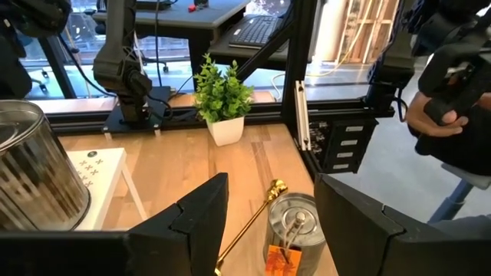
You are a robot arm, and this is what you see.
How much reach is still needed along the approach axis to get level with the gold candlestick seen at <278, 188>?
26.7 centimetres.
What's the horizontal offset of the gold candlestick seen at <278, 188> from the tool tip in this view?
4.1 centimetres to the right.
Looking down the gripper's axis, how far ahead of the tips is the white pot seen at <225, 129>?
39.0 centimetres.
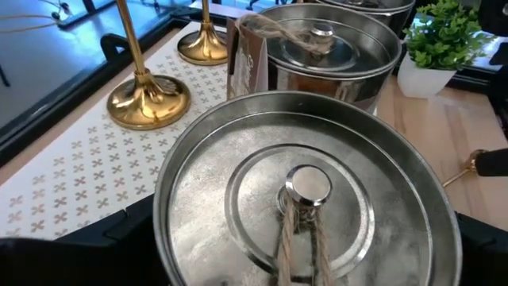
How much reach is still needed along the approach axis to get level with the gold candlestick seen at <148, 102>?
10.4 centimetres.
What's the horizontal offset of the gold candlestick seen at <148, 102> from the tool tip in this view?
9.5 centimetres to the left.
